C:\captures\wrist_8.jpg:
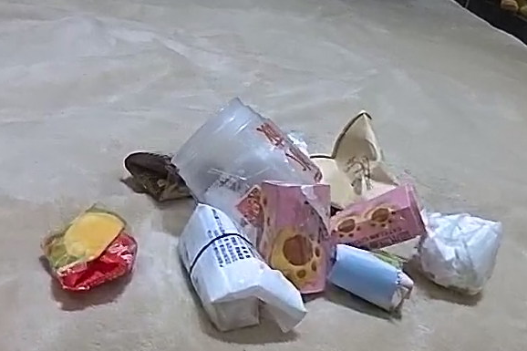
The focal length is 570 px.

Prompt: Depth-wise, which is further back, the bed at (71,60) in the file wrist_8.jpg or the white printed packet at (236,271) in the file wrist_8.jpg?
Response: the bed

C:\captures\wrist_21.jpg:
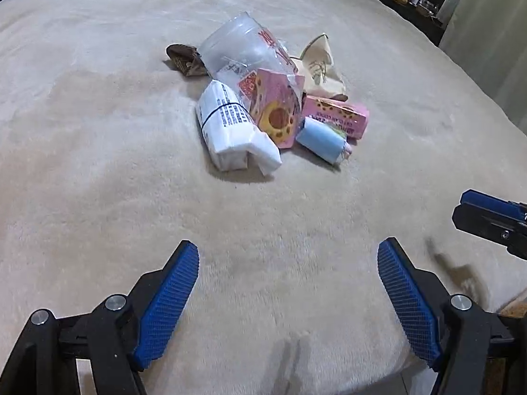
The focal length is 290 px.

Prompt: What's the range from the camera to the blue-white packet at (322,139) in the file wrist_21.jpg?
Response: About 238 mm from the camera.

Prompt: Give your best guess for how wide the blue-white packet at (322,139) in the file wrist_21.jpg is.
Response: About 28 mm.

